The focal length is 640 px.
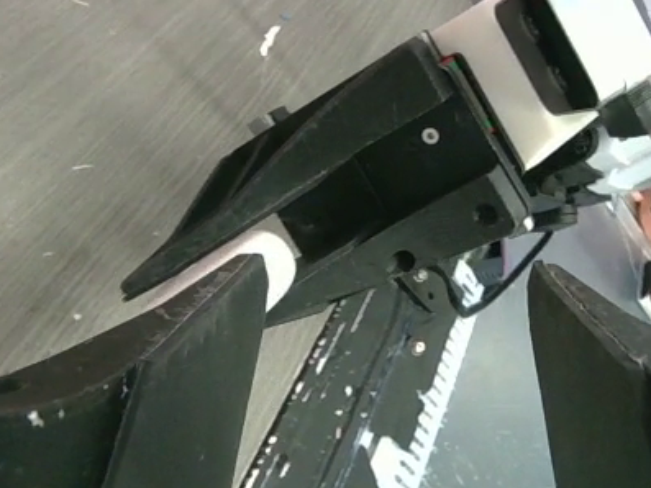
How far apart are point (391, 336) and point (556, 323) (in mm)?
355

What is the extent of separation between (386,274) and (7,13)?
24.9 cm

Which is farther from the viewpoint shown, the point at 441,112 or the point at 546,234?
the point at 546,234

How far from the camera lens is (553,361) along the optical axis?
0.12m

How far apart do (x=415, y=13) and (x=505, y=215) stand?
43.1cm

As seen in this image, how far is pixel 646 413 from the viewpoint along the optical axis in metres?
0.07

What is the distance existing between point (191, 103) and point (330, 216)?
0.600 ft

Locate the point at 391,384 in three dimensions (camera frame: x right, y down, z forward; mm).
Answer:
(47, 98, 460)

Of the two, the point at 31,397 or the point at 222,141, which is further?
the point at 222,141

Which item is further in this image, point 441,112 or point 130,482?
point 441,112

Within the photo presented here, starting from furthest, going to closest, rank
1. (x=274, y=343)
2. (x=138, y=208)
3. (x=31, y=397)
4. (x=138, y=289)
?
1. (x=274, y=343)
2. (x=138, y=208)
3. (x=138, y=289)
4. (x=31, y=397)

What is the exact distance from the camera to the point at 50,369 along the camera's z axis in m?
0.09

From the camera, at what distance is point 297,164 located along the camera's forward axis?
8.16 inches

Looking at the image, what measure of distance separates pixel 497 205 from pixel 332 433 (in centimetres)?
25.9

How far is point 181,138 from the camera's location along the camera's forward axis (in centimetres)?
38.7

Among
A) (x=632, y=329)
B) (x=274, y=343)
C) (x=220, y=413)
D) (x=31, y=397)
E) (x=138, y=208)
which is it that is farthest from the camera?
(x=274, y=343)

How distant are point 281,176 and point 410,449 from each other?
1.020ft

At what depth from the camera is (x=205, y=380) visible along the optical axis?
10.9 cm

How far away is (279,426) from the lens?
0.39 meters

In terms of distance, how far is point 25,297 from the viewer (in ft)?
1.03

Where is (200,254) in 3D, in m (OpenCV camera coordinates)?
(-0.038, 0.003, 0.206)

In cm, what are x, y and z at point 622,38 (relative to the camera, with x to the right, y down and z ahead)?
(8.2, -5.7, 16.7)

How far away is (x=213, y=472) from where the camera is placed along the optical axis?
0.12 metres
